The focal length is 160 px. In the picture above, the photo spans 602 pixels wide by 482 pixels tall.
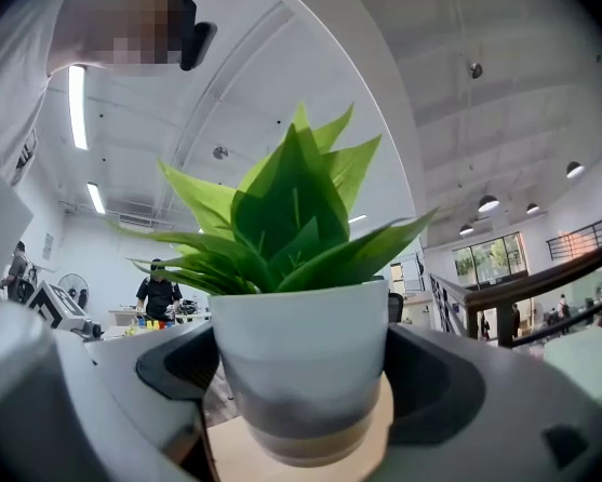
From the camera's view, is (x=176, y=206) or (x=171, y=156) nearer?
(x=171, y=156)

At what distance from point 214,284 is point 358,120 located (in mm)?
3294

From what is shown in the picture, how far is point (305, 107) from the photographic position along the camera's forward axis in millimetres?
2105

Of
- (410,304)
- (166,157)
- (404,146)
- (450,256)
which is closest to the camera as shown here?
(404,146)

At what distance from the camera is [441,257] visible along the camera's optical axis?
5.528 metres

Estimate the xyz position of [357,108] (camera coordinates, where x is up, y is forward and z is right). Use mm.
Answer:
(2159, 2158, 906)

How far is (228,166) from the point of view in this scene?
3.119 meters

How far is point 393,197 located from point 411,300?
3.771 metres

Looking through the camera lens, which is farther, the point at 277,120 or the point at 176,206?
the point at 176,206

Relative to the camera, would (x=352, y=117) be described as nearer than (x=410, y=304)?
No

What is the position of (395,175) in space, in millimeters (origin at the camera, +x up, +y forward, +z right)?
(1735, 3788, 2465)

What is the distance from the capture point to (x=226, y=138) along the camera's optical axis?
2412mm

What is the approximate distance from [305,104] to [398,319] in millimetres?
2934

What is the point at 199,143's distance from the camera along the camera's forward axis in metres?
2.318

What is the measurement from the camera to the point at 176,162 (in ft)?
7.923

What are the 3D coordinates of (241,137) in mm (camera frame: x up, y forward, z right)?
(1790, 2467, -1023)

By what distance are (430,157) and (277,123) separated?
3.453 m

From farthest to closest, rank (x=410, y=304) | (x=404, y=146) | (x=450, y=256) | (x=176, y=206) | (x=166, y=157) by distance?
(x=450, y=256) → (x=176, y=206) → (x=166, y=157) → (x=410, y=304) → (x=404, y=146)

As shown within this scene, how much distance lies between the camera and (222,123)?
2088 mm

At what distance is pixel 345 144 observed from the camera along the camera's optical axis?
115.66 inches

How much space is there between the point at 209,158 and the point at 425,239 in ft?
21.129

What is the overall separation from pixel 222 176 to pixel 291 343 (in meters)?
4.053

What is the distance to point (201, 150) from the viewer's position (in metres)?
2.494
